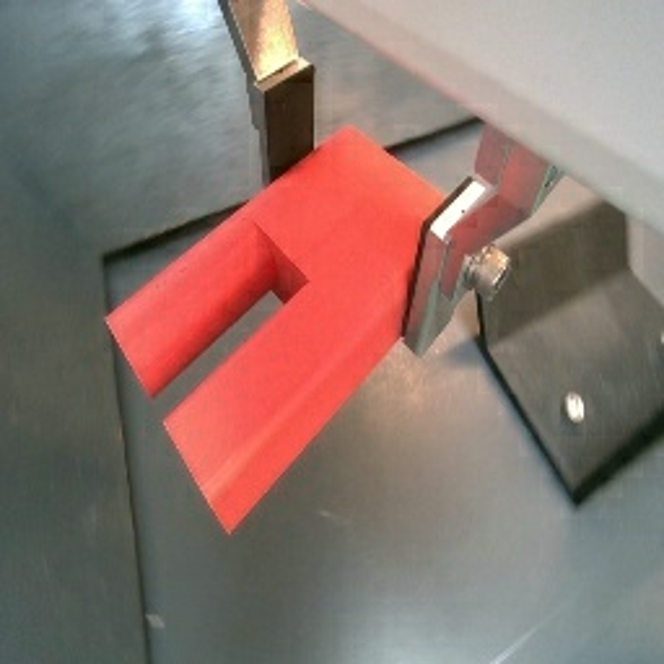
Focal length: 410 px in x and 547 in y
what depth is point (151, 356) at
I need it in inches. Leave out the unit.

5.3

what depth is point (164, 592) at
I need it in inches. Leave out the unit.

7.3

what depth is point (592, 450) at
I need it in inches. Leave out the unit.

8.4

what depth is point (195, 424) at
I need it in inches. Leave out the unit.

4.5

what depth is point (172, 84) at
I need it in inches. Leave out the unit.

10.6

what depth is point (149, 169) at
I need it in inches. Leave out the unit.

10.6

